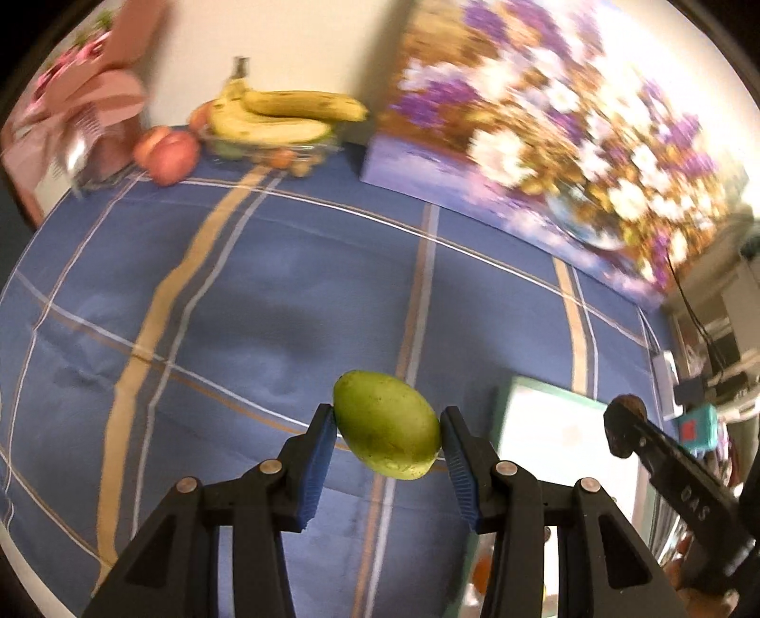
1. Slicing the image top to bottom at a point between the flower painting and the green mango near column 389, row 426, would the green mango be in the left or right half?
left
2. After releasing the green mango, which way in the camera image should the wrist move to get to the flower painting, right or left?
right
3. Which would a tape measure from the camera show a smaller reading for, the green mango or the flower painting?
the green mango
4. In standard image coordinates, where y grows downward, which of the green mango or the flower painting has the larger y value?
the green mango
